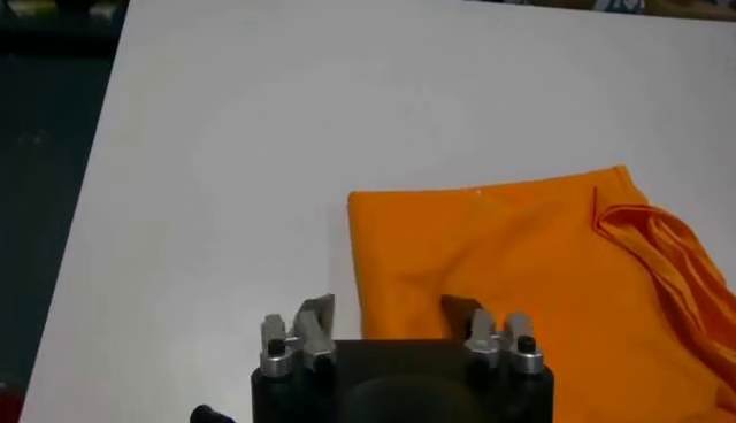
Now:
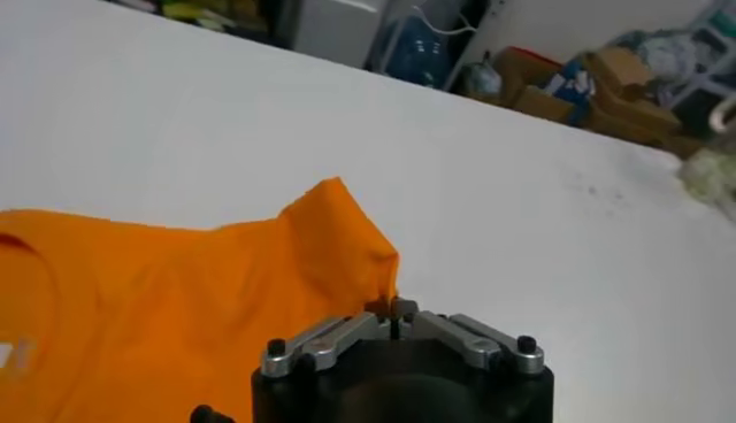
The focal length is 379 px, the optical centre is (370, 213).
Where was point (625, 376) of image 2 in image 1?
out of view
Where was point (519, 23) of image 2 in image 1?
out of view
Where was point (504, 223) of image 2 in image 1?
[694, 107]
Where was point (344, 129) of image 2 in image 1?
[531, 53]
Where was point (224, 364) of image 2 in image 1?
[584, 226]
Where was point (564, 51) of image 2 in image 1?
out of view
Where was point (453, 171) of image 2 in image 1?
[630, 73]
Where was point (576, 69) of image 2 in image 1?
out of view
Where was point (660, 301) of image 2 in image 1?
out of view
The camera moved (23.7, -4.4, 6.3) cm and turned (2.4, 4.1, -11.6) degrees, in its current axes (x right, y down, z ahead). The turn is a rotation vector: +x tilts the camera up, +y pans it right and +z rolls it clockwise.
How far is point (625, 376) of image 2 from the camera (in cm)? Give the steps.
In image 1: out of view, so can't triangulate
Estimated depth ≈ 38.3 cm
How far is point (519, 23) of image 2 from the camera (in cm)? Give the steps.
In image 1: out of view, so can't triangulate
Estimated depth ≈ 192.2 cm
